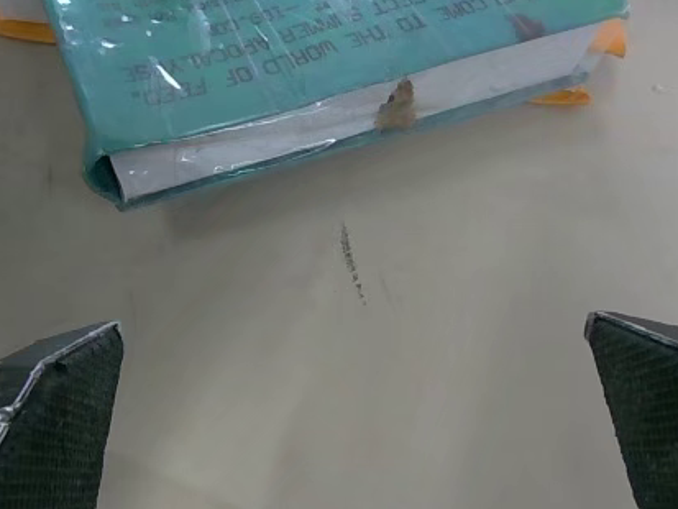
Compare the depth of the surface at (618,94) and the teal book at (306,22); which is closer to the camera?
the teal book at (306,22)
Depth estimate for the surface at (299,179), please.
19.6 cm
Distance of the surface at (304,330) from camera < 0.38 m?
yep
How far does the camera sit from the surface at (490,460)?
16.4 cm
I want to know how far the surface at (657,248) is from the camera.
20.6 cm
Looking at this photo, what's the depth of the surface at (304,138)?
17.5 cm
